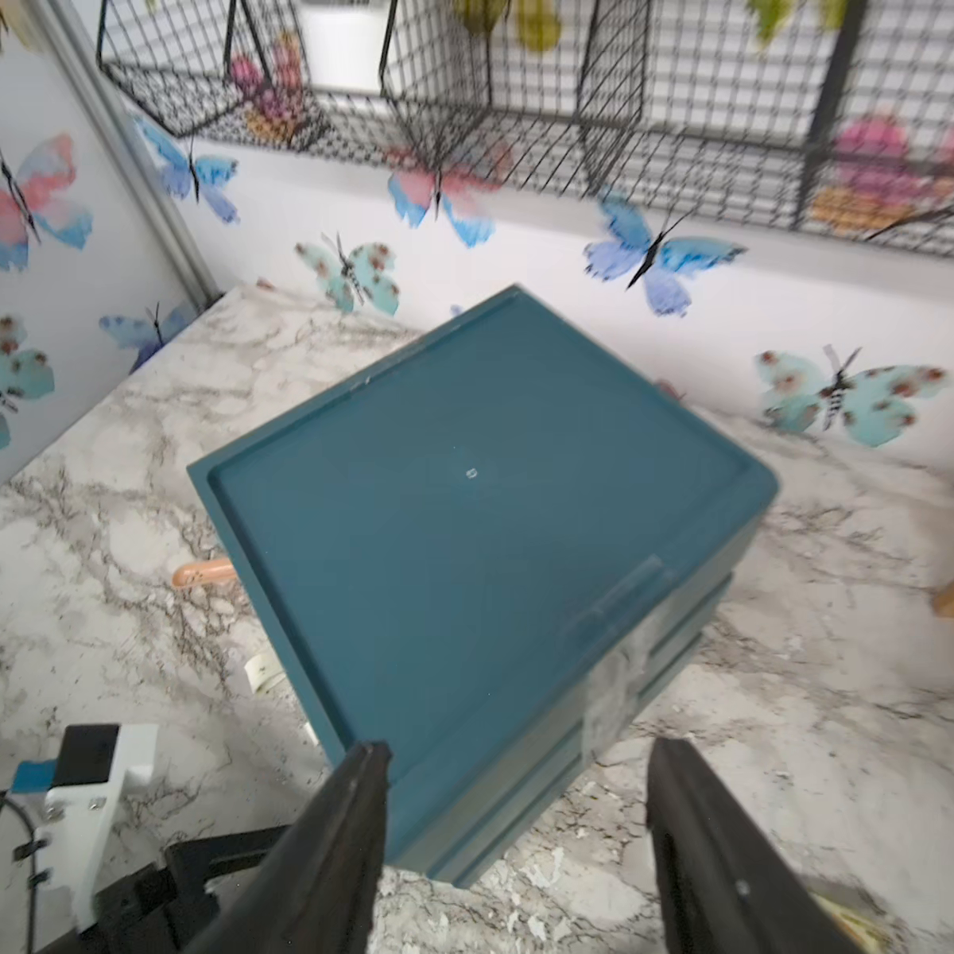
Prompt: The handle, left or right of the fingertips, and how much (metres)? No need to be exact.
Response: left 0.26

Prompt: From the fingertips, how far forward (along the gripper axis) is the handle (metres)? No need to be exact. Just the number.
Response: 0.31

